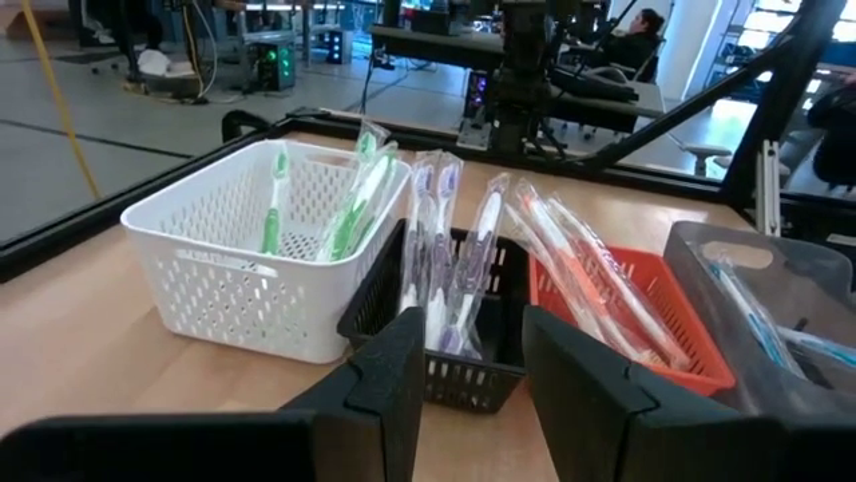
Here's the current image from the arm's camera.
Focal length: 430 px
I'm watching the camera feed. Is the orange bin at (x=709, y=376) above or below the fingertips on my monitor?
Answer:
Below
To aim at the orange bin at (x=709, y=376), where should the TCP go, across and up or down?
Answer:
149 millimeters right, 100 millimeters down
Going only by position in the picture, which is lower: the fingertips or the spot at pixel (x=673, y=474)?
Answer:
The spot at pixel (x=673, y=474)
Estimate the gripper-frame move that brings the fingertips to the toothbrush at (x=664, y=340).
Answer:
141 millimeters right, 99 millimeters down, 147 millimeters forward
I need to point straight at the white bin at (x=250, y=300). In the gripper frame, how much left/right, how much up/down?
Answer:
117 millimeters left, 62 millimeters down
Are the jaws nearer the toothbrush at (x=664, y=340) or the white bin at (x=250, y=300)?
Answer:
The white bin
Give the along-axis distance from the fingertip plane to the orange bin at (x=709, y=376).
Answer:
110 millimeters
